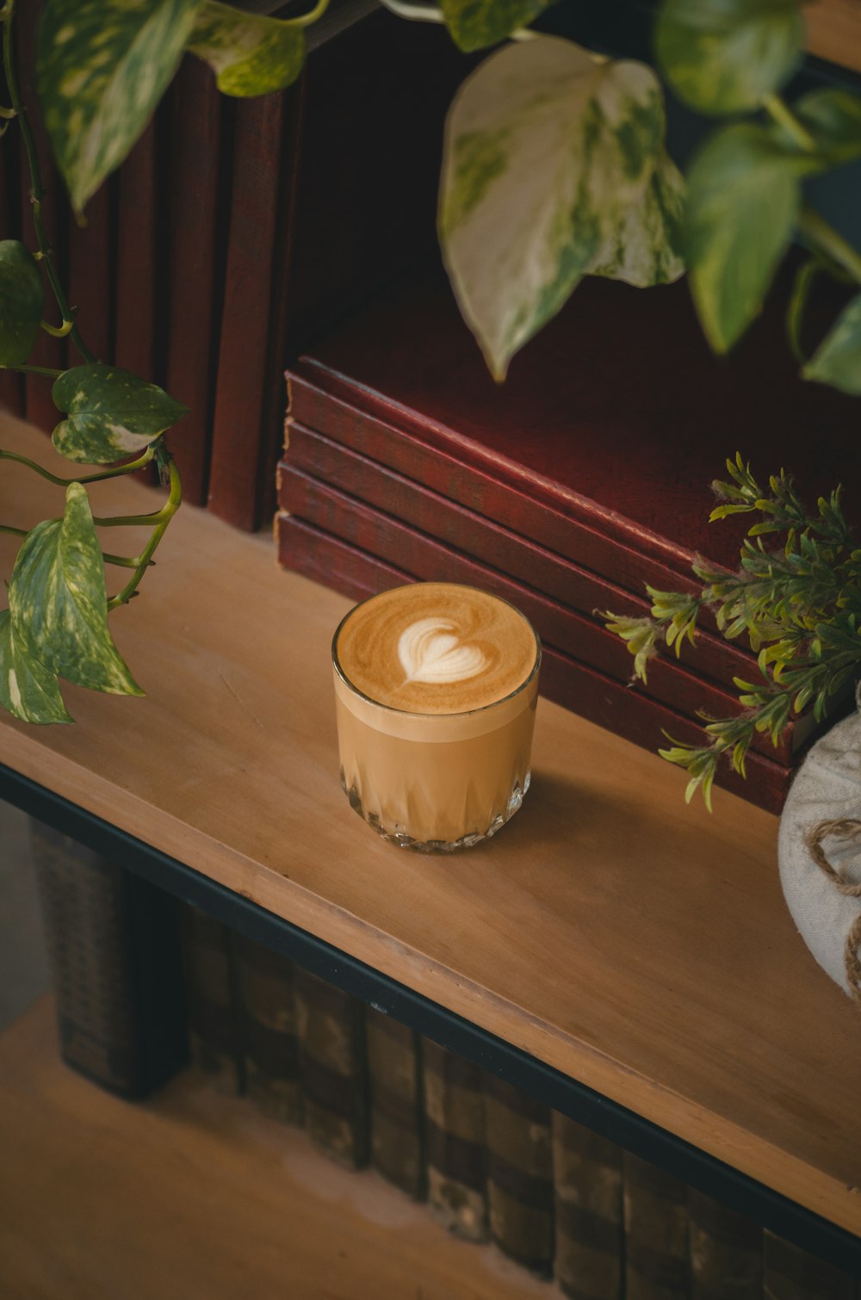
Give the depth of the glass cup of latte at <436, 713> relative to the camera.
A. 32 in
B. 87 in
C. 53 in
A.
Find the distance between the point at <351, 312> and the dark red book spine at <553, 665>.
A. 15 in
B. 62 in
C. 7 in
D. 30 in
C.
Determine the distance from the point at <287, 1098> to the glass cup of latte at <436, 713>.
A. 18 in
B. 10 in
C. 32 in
A.
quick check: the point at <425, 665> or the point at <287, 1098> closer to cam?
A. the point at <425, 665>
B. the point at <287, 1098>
A.
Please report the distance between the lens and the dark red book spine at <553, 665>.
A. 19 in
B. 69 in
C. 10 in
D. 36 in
D.
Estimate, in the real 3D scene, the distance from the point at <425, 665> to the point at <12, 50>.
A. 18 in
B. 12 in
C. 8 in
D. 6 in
B.
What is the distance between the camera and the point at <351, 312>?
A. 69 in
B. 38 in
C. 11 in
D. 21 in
B.
